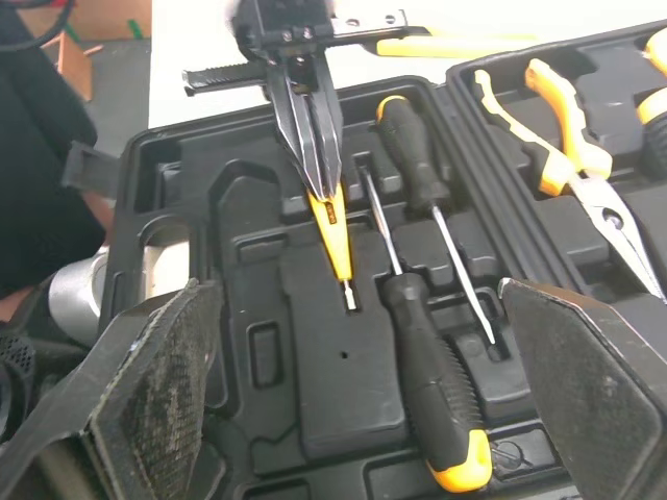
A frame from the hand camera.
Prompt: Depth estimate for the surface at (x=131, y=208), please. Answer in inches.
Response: Depth: 8.5 inches.

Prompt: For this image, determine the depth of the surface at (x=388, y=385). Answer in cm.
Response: It's 15.9 centimetres away.

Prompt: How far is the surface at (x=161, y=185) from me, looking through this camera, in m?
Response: I'd estimate 0.243 metres.

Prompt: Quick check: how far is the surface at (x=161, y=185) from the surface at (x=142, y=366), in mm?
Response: About 203 millimetres, straight-line.

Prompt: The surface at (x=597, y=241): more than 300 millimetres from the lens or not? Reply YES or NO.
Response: NO

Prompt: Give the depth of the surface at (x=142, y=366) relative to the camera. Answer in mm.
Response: 61 millimetres.

